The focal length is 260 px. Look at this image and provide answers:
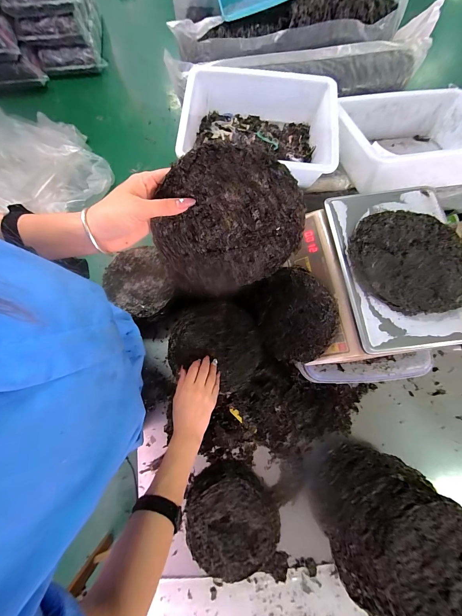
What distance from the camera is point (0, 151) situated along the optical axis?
1.26m

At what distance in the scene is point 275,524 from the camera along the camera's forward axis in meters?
0.63

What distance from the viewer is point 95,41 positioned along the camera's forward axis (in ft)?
4.80

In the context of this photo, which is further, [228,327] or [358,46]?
[358,46]

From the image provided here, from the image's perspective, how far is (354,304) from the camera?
1.620 ft

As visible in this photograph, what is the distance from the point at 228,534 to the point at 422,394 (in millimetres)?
617

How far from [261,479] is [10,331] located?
700 millimetres

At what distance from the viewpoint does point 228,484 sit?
2.057ft

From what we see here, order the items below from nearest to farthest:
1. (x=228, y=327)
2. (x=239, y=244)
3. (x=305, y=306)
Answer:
(x=239, y=244) < (x=305, y=306) < (x=228, y=327)

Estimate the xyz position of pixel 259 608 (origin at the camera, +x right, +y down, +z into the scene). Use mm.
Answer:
(59, 688, 624)

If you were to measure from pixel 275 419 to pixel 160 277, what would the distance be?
48.6cm

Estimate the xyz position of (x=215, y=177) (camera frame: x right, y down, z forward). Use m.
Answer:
(-0.019, -0.149, 0.281)

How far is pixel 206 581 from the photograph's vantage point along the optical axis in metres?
0.64

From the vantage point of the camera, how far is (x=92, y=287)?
0.934 ft

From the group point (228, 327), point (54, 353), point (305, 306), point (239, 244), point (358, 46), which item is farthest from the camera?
point (358, 46)

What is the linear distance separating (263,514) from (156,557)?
1.177 feet

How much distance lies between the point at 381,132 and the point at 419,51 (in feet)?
1.05

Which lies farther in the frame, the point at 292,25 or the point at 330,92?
the point at 292,25

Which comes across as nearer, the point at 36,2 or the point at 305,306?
the point at 305,306

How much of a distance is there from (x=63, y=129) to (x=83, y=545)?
6.832ft

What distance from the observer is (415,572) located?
42.8 centimetres

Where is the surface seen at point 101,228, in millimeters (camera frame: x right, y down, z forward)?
(-143, -88, 266)

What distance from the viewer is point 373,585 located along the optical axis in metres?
0.46
